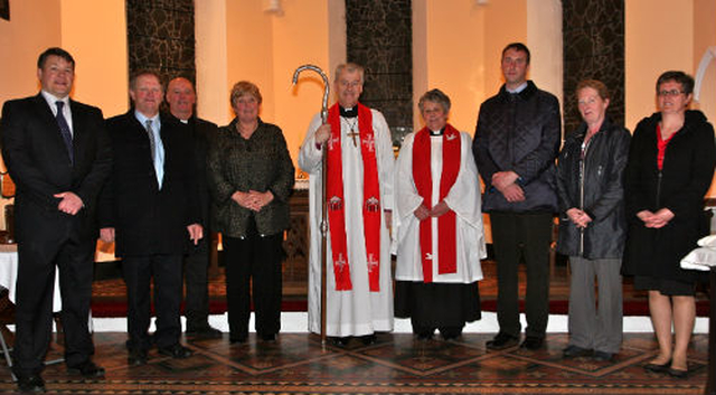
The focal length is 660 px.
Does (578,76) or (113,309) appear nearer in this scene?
(113,309)

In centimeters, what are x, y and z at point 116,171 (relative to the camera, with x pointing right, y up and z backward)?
(-167, 18, -457)

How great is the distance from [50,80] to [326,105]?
182 centimetres

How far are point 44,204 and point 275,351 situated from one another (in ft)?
6.32

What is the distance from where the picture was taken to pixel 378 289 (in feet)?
16.4

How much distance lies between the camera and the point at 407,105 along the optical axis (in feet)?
33.8

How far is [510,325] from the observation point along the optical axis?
4918mm

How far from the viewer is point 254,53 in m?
9.58

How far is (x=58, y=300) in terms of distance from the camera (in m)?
4.77

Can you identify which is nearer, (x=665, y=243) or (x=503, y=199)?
(x=665, y=243)

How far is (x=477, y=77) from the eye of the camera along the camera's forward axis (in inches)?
378

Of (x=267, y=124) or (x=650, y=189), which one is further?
(x=267, y=124)

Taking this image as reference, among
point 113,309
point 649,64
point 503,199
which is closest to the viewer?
point 503,199

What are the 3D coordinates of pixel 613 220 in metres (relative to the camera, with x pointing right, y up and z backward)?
(1.71, -0.16, -4.44)

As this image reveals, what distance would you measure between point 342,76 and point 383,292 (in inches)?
65.3

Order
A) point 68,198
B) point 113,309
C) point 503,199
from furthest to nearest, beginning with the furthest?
point 113,309, point 503,199, point 68,198

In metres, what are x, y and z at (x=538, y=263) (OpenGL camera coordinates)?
(1.31, -0.48, -4.79)

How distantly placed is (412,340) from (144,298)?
2039 mm

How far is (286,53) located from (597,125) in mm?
6227

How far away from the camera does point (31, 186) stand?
13.0 ft

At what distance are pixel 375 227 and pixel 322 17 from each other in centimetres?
575

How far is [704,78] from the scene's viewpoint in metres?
6.97

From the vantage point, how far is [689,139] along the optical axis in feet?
13.2
